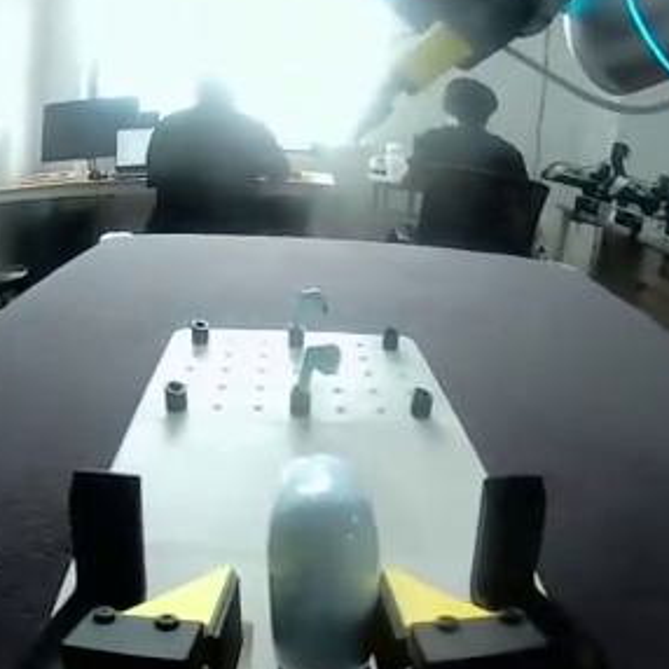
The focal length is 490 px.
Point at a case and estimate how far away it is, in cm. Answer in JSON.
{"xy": [319, 520], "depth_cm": 9.3}
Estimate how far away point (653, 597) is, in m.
0.141
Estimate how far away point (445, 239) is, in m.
1.580
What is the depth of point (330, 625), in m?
0.091
